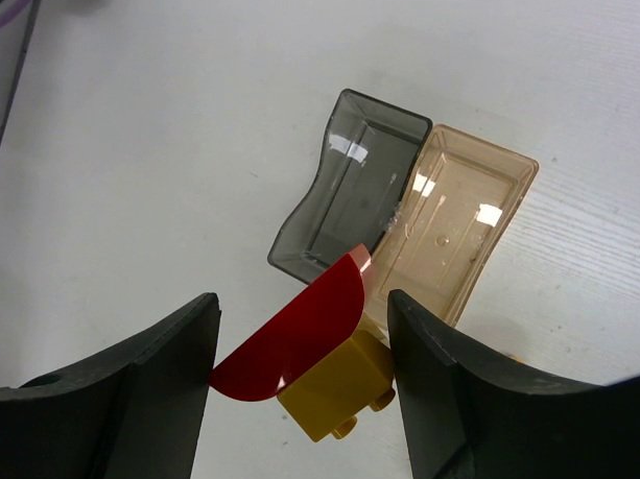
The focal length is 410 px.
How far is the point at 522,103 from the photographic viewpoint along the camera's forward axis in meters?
0.35

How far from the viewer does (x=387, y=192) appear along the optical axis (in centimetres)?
38.6

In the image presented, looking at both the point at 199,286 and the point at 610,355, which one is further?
the point at 199,286

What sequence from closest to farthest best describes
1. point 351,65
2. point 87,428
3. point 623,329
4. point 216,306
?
point 87,428
point 216,306
point 623,329
point 351,65

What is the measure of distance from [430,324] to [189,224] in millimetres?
397

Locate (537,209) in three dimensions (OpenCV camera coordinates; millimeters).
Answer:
(182, -25, 344)

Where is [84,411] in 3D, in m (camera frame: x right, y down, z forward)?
(-0.036, 0.026, 0.062)

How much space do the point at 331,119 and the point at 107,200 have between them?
0.32 metres

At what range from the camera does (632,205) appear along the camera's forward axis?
0.32 m

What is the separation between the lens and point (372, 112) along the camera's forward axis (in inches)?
14.17

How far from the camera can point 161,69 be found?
478mm

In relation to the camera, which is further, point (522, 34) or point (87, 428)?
point (522, 34)

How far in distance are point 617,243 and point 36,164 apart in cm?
66.5

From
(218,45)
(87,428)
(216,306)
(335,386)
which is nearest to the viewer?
(87,428)

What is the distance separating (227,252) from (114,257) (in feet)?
0.53

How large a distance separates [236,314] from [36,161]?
0.36 m

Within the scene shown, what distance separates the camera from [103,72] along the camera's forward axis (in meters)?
0.51

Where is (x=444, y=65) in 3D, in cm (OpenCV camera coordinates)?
(11.1, -15.6, 37.1)

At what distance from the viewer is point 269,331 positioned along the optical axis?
0.416ft

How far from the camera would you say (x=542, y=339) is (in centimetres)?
34.1

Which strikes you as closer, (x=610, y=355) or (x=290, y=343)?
(x=290, y=343)

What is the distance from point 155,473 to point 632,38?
421mm

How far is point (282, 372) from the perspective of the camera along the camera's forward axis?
12.7cm
